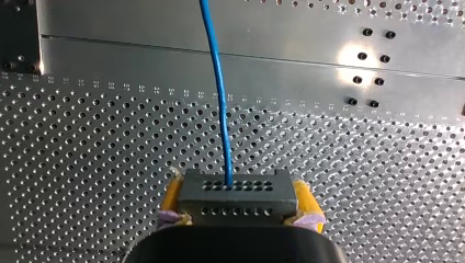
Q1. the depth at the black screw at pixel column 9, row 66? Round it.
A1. ~43 cm

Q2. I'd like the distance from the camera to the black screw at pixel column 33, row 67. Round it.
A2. ~43 cm

